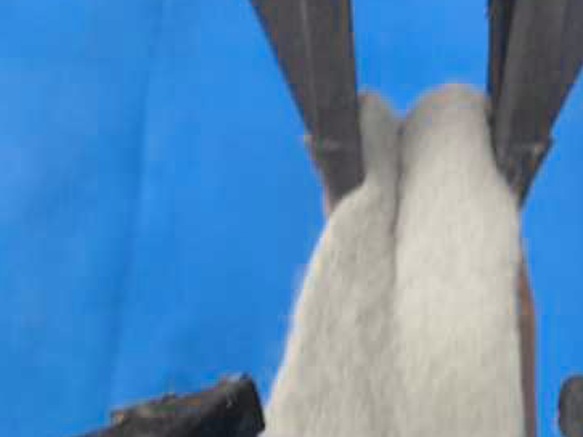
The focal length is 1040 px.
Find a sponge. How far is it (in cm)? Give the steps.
Position in the image: (408, 359)
Endpoints: (294, 307), (522, 300)
Apparent size = sqrt((522 - 294)^2 + (307 - 300)^2) = 228 px
Actual size: about 5.0 cm
Distance from the camera = focal length * actual size / apparent size = 1040 * 5.0 / 228 = 22.8 cm
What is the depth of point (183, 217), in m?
0.447
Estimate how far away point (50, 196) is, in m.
0.451
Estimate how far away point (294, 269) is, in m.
0.433
